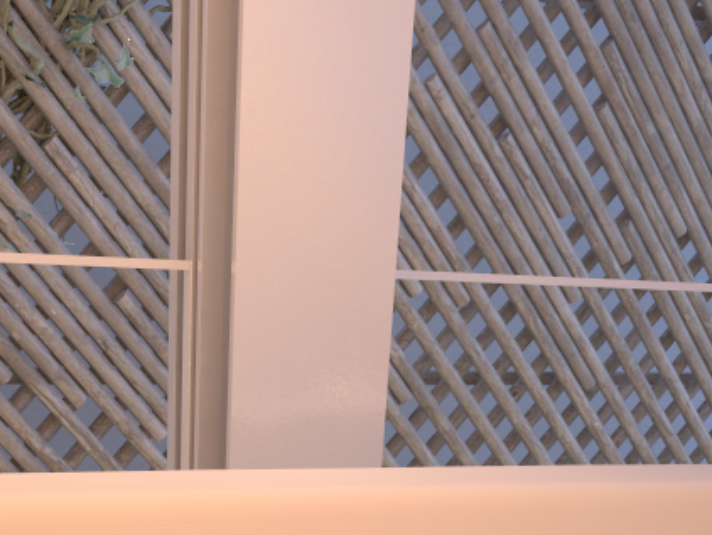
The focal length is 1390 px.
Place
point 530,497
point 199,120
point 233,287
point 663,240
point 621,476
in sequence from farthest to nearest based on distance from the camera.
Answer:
point 663,240 → point 199,120 → point 233,287 → point 621,476 → point 530,497

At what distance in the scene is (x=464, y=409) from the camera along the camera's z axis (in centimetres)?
336

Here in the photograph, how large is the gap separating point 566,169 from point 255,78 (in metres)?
2.28

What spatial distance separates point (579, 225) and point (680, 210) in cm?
29

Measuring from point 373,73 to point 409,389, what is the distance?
2.02 meters

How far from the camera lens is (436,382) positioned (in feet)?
11.3

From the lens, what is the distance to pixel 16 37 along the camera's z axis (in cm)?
266

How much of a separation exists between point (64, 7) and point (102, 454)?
2.48 ft

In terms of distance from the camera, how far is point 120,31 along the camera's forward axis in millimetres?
2897

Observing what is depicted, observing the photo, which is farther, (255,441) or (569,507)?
(255,441)

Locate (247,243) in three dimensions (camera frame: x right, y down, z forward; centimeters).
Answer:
(-9, -2, 125)

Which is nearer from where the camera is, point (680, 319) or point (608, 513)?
point (608, 513)

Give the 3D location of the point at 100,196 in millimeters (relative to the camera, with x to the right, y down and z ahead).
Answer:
(-478, -125, 2870)

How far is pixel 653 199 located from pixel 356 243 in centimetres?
242

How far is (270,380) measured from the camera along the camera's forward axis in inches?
49.7

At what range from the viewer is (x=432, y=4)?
4.75 m

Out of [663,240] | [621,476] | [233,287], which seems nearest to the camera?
[621,476]

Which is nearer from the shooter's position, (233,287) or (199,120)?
(233,287)

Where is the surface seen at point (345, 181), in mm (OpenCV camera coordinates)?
(-10, -64, 1291)

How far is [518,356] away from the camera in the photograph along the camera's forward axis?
11.2 feet

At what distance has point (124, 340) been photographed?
289 centimetres

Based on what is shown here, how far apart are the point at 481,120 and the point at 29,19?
3.28 ft

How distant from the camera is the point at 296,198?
1271 mm
